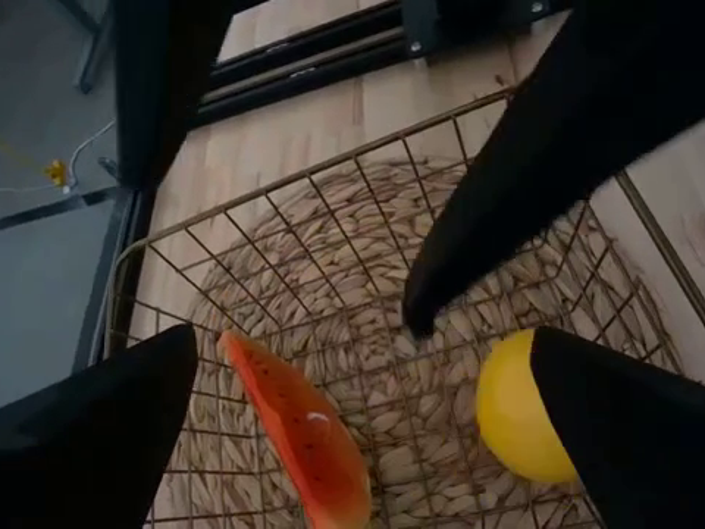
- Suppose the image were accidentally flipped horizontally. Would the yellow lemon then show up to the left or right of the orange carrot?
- Left
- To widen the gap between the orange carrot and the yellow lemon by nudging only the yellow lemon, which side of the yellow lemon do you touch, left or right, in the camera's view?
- Left
